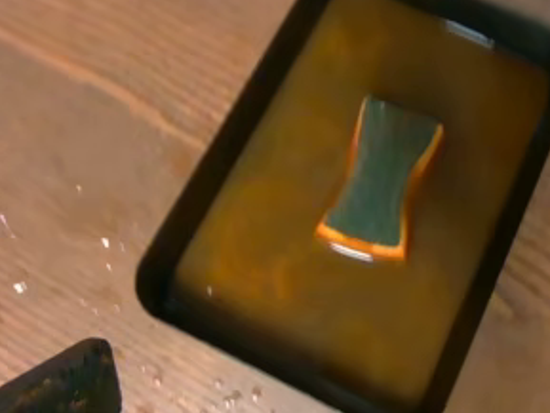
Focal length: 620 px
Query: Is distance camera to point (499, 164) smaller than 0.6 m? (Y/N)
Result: Y
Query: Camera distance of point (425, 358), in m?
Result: 0.372 m
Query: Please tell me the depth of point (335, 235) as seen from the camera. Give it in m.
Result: 0.372 m
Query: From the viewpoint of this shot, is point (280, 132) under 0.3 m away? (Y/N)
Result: N
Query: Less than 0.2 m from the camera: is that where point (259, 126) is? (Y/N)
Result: N
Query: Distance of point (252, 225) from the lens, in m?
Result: 0.399 m
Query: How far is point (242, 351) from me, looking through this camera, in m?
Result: 0.384 m
